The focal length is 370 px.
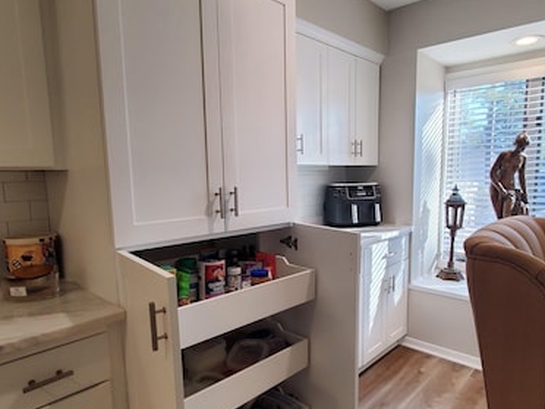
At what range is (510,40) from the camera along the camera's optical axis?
7.34ft

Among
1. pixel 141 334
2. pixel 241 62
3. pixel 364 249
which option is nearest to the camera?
pixel 141 334

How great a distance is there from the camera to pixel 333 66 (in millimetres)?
2317

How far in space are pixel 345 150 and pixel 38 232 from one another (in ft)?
5.74

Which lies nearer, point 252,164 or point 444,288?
point 252,164

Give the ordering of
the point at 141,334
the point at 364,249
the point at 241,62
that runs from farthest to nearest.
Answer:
the point at 364,249 → the point at 241,62 → the point at 141,334

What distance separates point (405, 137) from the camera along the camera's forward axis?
2591mm

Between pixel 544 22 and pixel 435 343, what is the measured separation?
2153 mm

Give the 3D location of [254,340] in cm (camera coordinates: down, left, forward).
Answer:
(59, 7, 160)

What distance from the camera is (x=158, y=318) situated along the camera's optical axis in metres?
1.01

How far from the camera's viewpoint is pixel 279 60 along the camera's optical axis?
1.55 metres

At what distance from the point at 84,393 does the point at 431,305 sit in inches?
87.4

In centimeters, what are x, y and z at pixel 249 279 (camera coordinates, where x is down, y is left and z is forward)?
(30, 8, 146)

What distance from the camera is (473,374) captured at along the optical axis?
7.43 ft

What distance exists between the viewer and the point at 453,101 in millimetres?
2842

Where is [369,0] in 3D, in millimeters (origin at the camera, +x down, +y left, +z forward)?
(-1371, -669, 2443)

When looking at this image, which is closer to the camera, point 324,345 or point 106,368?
point 106,368

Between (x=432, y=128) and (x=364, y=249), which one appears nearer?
(x=364, y=249)

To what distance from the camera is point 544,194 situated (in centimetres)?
240

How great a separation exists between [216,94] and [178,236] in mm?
525

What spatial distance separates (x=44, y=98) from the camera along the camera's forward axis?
134 centimetres

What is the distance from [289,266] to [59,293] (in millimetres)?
848

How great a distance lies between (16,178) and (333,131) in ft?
5.46
